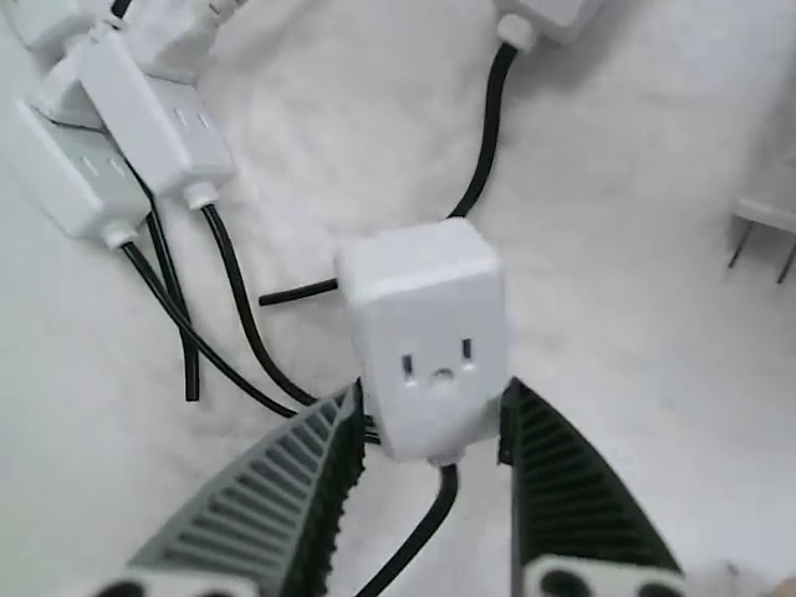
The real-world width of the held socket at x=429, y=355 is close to 32 mm.
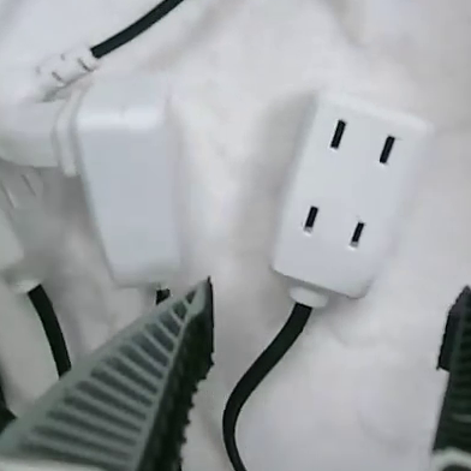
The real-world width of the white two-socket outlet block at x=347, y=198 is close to 28 mm.
